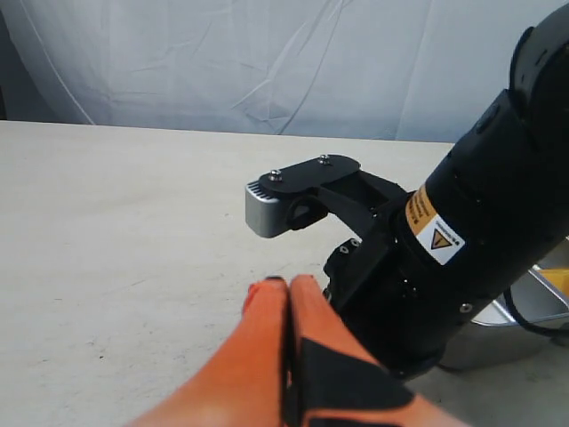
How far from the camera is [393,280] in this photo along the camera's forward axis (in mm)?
204

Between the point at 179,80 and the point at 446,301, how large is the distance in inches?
23.74

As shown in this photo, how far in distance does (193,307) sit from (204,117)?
17.21 inches

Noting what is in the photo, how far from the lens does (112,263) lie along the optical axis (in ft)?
1.31

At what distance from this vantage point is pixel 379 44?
71.7cm

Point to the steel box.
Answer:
(525, 312)

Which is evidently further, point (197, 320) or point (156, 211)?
point (156, 211)

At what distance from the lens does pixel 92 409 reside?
0.916 feet

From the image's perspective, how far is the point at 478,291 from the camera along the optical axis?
18.8 cm

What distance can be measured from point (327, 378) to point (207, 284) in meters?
0.33

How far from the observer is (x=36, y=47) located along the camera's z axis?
2.244ft

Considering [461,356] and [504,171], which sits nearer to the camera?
[504,171]

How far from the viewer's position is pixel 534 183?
0.532ft

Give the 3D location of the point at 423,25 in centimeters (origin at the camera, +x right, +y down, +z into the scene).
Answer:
(22.6, -27.0, 71.0)

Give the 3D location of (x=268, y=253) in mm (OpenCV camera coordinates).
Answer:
(-15, 60, 440)

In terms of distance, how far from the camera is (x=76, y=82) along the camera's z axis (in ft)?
2.28

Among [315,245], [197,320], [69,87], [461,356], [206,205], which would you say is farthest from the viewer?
[69,87]
